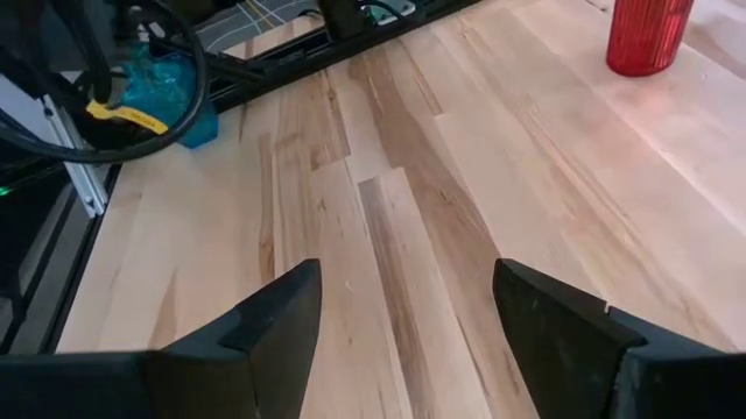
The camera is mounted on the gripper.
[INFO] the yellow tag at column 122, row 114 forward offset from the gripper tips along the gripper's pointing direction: 327 mm
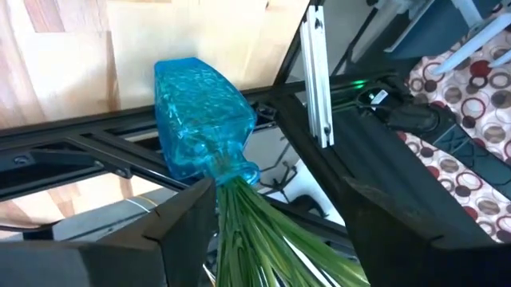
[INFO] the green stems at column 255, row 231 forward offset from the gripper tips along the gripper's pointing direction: 26 mm
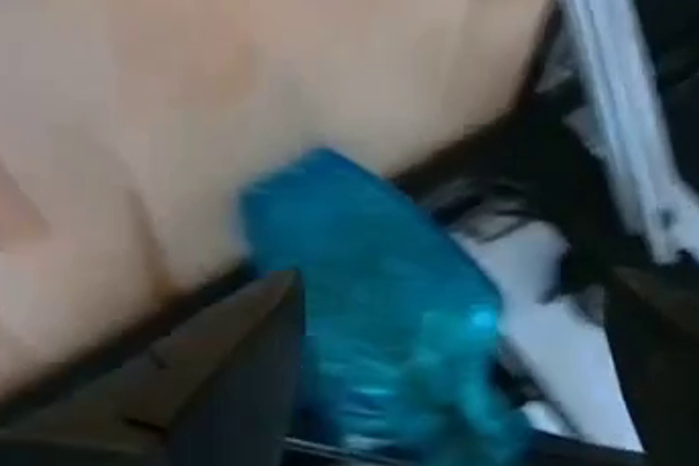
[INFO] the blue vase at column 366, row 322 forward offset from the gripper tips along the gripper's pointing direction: 95 mm
